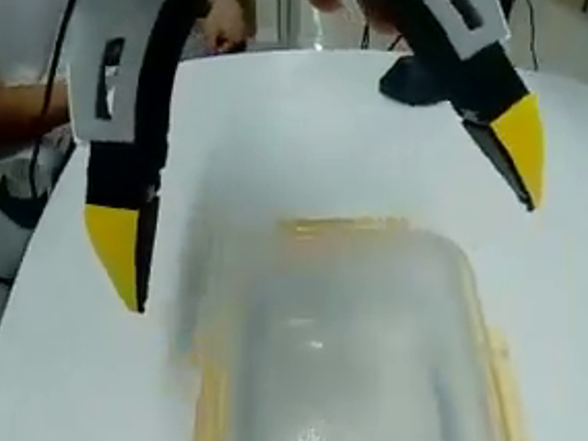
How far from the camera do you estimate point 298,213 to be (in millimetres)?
304

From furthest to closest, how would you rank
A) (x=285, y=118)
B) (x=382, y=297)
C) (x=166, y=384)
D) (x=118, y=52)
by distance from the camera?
(x=285, y=118) > (x=382, y=297) > (x=166, y=384) > (x=118, y=52)

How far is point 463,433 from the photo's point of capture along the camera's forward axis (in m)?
0.19

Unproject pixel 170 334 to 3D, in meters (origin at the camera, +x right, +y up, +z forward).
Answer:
(-0.074, -0.064, 0.244)

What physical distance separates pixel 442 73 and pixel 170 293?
20.3 centimetres

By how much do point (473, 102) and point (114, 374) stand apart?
0.745 ft

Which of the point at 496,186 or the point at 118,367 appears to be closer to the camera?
the point at 118,367

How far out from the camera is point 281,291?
0.848ft

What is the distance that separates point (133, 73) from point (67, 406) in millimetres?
193

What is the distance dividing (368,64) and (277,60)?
0.10 m

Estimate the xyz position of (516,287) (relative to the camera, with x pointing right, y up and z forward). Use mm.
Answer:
(145, -39, 256)

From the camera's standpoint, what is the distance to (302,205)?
0.31 metres

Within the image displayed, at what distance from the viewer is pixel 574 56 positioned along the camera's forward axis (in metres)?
2.48

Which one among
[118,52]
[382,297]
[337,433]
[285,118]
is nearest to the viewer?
[118,52]

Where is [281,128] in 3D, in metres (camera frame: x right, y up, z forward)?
(-0.012, 0.081, 0.379)

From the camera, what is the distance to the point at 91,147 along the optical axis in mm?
136

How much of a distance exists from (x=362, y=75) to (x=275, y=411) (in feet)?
1.19

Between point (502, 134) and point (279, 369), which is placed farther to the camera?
point (279, 369)

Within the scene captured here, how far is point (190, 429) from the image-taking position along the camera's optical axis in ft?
0.67

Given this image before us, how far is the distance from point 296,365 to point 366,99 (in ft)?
0.92

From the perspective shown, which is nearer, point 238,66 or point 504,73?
point 504,73

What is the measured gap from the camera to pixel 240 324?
245mm

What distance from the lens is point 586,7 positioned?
3.42 metres
